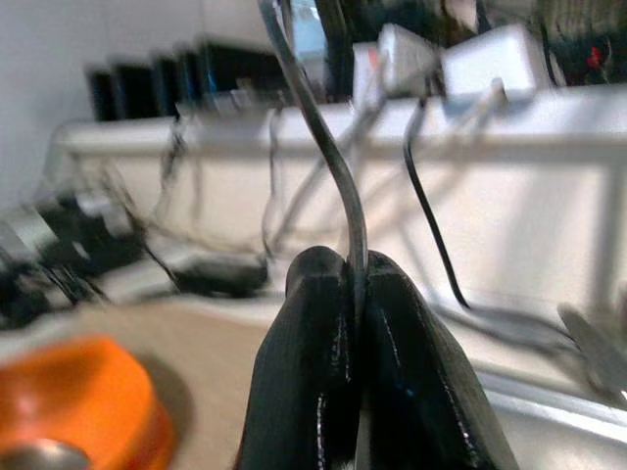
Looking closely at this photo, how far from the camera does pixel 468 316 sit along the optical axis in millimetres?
422

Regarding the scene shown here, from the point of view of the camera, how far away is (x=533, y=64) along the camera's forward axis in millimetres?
325

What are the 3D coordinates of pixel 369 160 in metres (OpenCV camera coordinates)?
(0.066, -0.078, 0.446)

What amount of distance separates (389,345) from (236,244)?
1.876 feet

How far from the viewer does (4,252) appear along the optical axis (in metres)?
0.620

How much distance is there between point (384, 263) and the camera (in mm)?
82

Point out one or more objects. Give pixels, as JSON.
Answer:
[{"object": "metal fork", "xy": [323, 128]}]

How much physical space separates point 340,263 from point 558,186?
0.352 m

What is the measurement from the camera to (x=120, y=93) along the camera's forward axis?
0.760 m

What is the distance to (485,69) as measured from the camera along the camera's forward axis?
1.073 ft

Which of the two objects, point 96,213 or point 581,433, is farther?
point 96,213

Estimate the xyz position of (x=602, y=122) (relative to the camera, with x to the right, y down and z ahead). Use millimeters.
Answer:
(230, -84, 307)

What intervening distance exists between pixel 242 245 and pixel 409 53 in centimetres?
36.0

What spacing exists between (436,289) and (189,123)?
404 millimetres

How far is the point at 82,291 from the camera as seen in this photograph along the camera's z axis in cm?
58.6

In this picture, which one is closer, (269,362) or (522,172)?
(269,362)

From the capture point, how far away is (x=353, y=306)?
74 mm

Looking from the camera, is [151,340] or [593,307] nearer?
[593,307]
